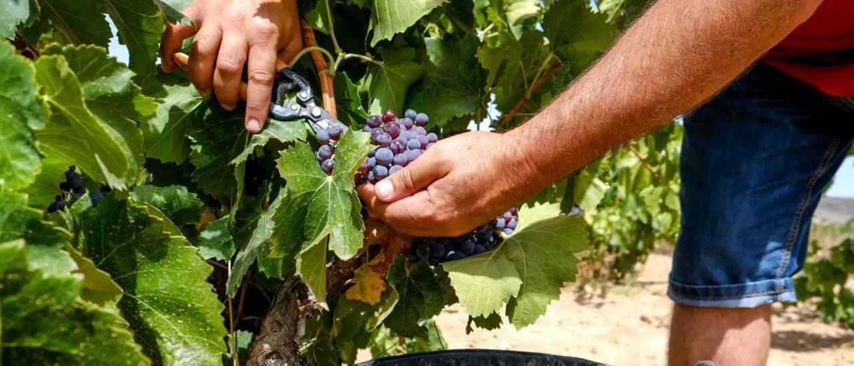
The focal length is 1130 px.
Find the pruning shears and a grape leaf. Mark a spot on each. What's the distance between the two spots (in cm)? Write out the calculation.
Pruning shears: at (290, 107), depth ≈ 112.3 cm
Grape leaf: at (523, 266), depth ≈ 111.9 cm
Difference across the image ≈ 27.8 cm
Depth difference = 112.3 - 111.9 = 0.4 cm
Total distance = √(difference across the image² + depth difference²) = √(27.8² + 0.4²) = 27.8 cm
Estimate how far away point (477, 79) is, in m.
1.334
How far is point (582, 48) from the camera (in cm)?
133.3
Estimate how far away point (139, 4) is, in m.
1.041
